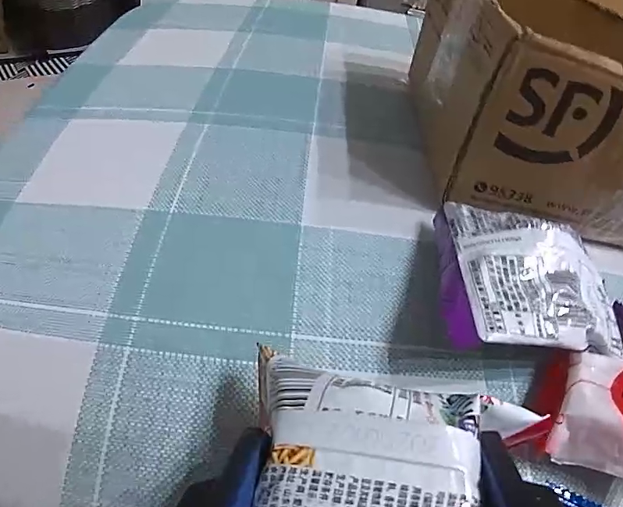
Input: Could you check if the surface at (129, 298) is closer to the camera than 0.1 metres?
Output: nope
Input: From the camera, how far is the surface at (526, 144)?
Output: 215 millimetres
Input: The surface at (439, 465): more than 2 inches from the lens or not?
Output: yep
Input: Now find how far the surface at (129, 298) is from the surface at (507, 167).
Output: 189 millimetres
